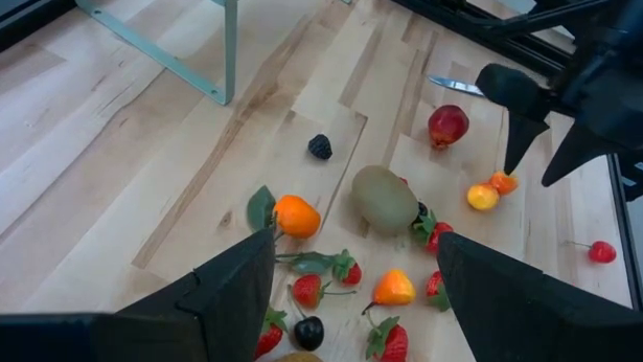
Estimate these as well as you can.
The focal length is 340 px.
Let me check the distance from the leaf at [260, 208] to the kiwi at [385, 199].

Approximately 117 mm.

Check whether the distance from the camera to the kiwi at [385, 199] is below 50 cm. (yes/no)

Yes.

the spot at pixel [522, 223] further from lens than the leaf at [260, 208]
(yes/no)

Yes.

